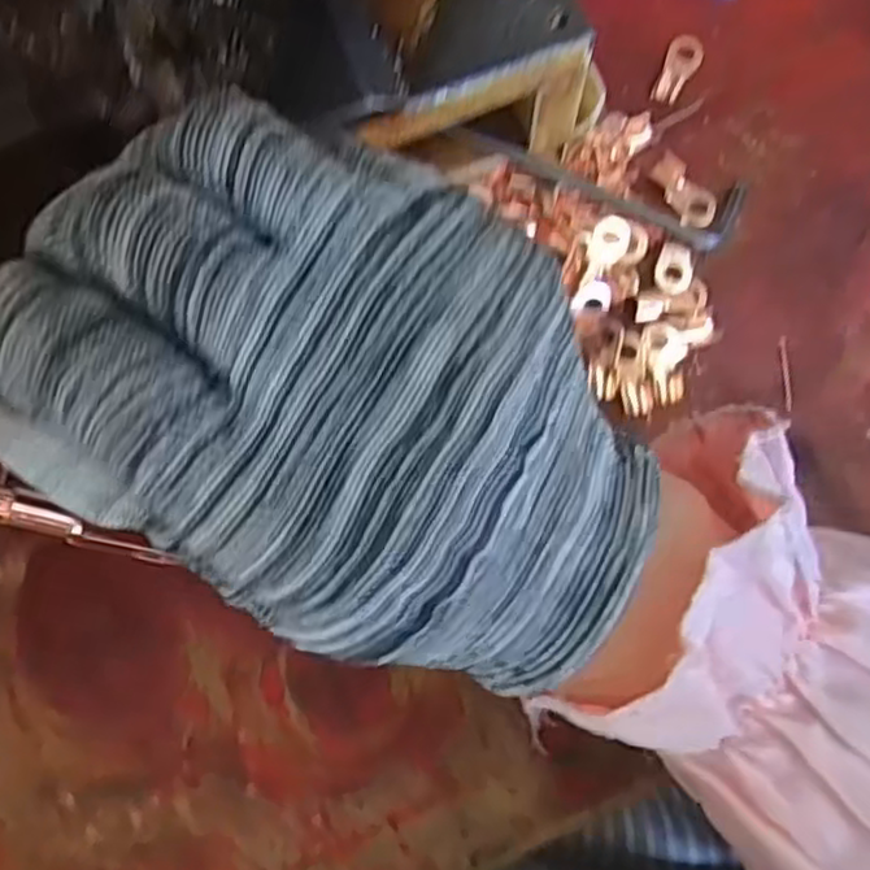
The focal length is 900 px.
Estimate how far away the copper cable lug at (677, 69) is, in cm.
30.5
